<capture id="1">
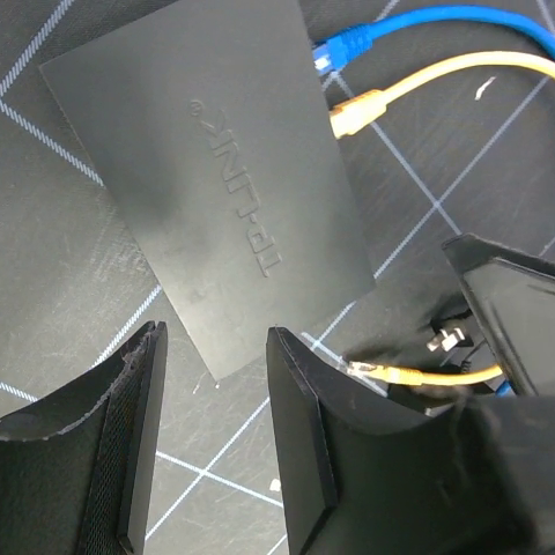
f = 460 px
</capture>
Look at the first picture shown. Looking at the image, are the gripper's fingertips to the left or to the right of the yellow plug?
left
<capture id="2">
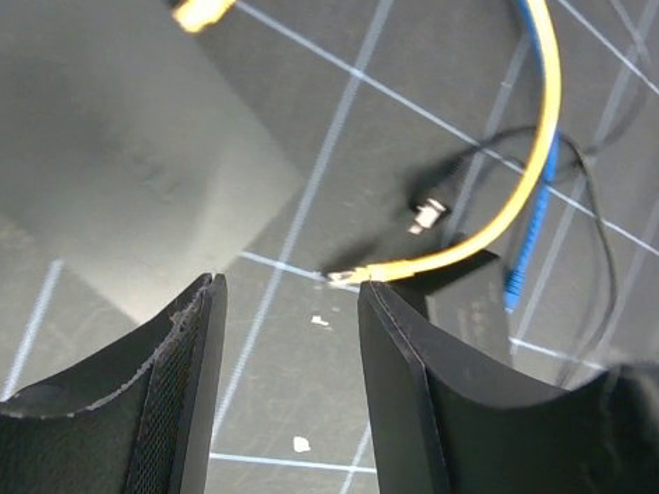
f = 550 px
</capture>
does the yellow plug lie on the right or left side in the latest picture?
left
